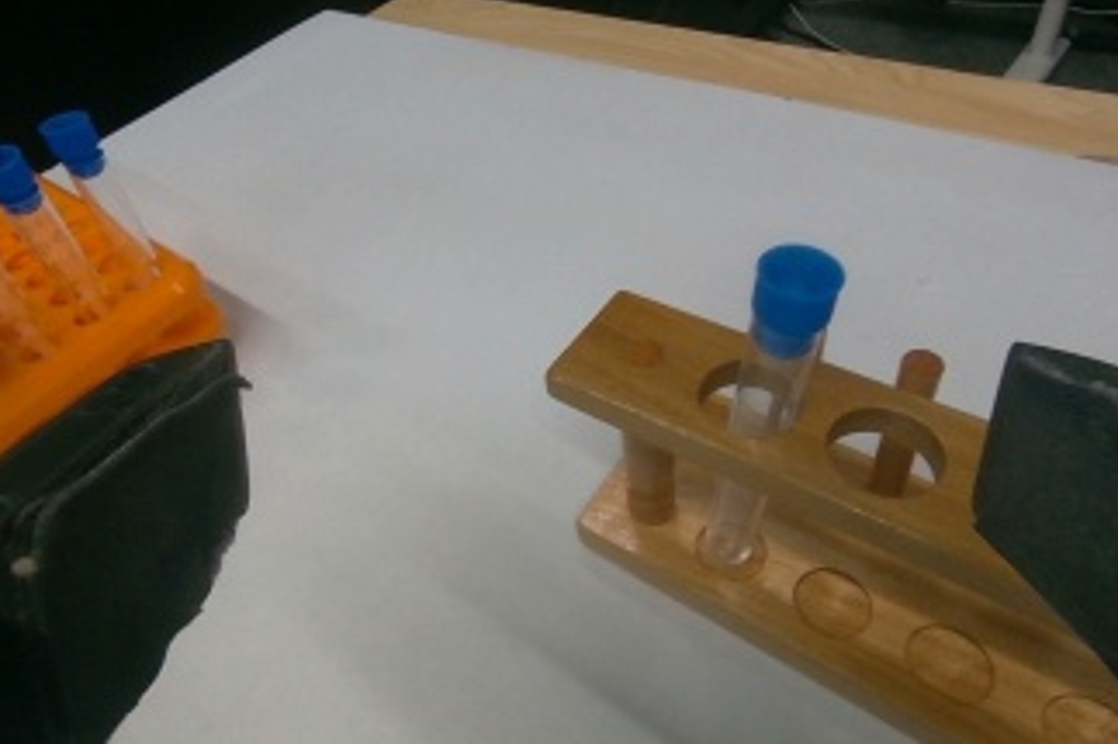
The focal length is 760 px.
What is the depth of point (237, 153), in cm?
47.2
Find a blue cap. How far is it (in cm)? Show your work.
Pixel: (801, 275)
Edge pixels: (786, 356), (806, 247)
Size in pixels = √((806 − 786)² + (356 − 247)²) = 111 px
Real size ≈ 2.2 cm
Distance = focal length × real size / size in pixels = 760 × 2.2 / 111 = 15.1 cm
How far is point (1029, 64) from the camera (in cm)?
145.3
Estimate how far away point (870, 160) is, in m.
0.360
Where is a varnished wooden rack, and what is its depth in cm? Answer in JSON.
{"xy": [877, 596], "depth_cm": 20.1}
